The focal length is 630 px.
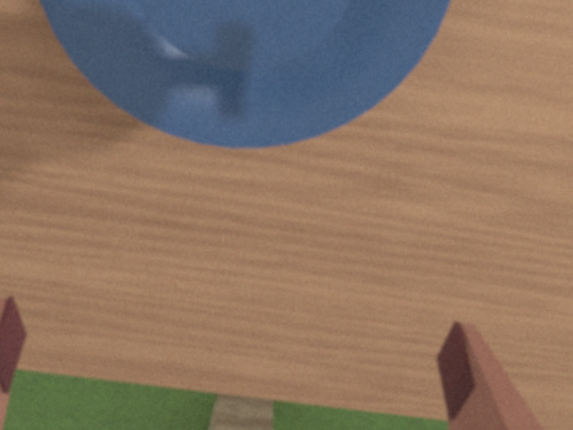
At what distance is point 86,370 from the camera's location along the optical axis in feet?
1.749

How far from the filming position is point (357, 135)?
1.175ft

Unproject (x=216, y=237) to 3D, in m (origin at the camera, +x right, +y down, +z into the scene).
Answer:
(-0.047, 0.015, 0.416)

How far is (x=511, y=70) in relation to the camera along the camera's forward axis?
1.086ft

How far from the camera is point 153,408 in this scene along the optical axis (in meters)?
2.376

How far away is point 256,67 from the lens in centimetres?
32.1

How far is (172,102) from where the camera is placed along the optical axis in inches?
12.73

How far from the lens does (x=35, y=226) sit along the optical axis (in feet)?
1.334

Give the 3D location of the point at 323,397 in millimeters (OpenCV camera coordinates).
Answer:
(30, 160, 562)

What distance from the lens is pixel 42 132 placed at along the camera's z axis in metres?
0.352

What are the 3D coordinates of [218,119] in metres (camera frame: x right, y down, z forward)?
(-0.037, -0.050, 0.331)

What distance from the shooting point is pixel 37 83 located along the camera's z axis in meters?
0.329
